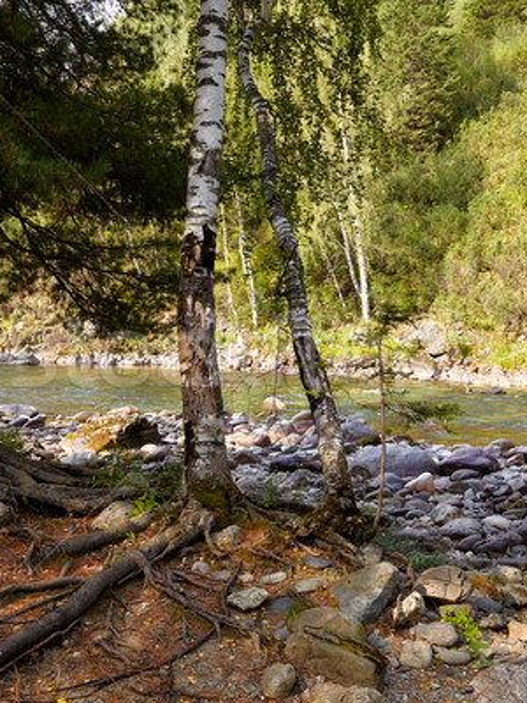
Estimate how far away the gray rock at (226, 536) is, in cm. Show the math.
Opposite edges: (214, 543), (242, 529)
Physical size ≈ 23.9 cm
Size in pixels = sqrt((242 - 214)^2 + (543 - 529)^2) = 31 px
Focal length ≈ 550 px
Depth = focal length * physical size / size in pixels = 550 * 23.9 / 31 = 424.0 cm
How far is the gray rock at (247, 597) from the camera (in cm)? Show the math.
Opposite edges: (228, 605), (268, 593)
Physical size ≈ 26.4 cm
Size in pixels = sqrt((268 - 228)^2 + (605 - 593)^2) = 42 px
Depth = focal length * physical size / size in pixels = 550 * 26.4 / 42 = 345.7 cm
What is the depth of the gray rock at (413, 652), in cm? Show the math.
Opposite edges: (399, 654), (433, 654)
Physical size ≈ 19.0 cm
Size in pixels = 433 - 399 = 34 px
Depth = focal length * physical size / size in pixels = 550 * 19.0 / 34 = 307.4 cm
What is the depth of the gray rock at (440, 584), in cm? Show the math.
Opposite edges: (416, 584), (471, 584)
Physical size ≈ 36.7 cm
Size in pixels = 471 - 416 = 55 px
Depth = focal length * physical size / size in pixels = 550 * 36.7 / 55 = 367.0 cm
